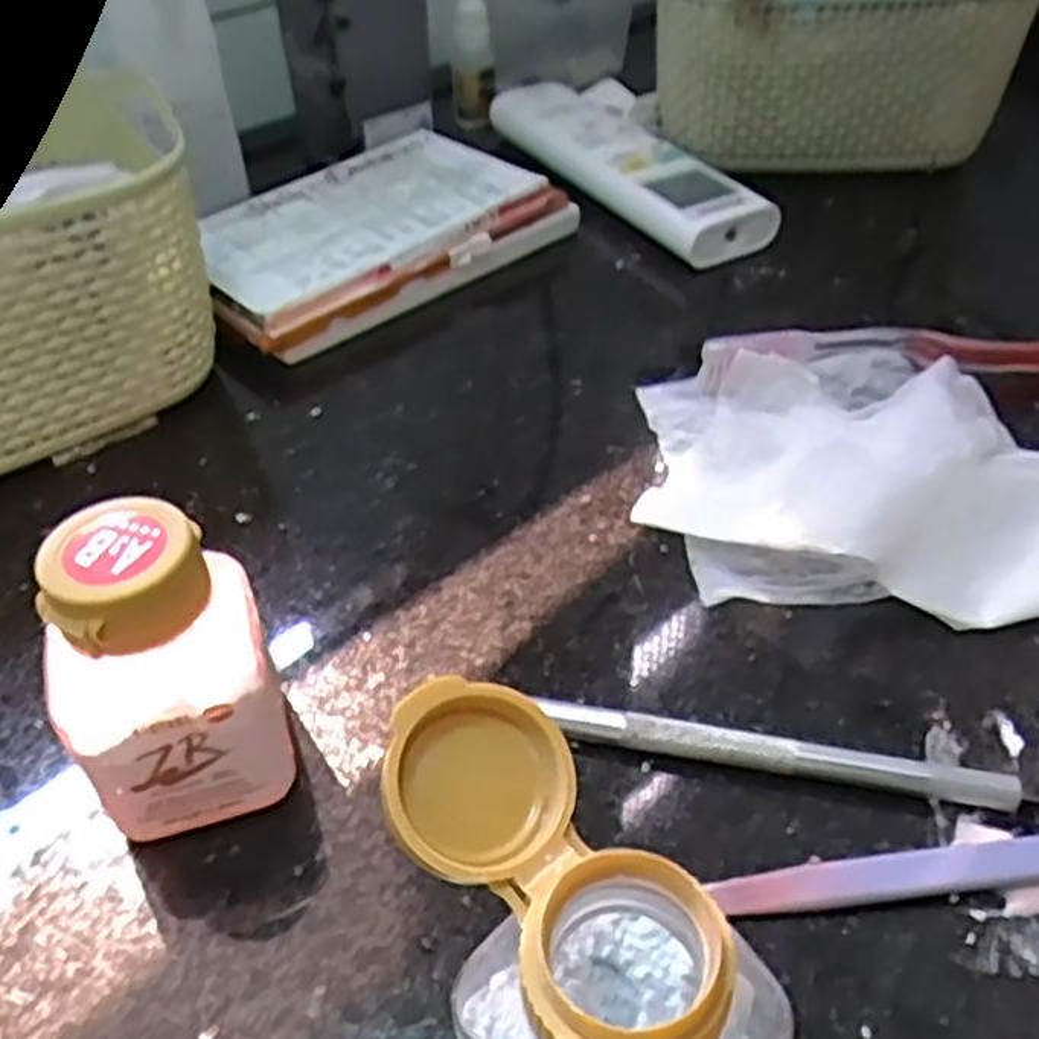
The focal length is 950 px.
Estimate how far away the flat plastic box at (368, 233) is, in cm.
40.0
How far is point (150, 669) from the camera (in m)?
0.186
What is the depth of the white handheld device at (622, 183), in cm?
45.0
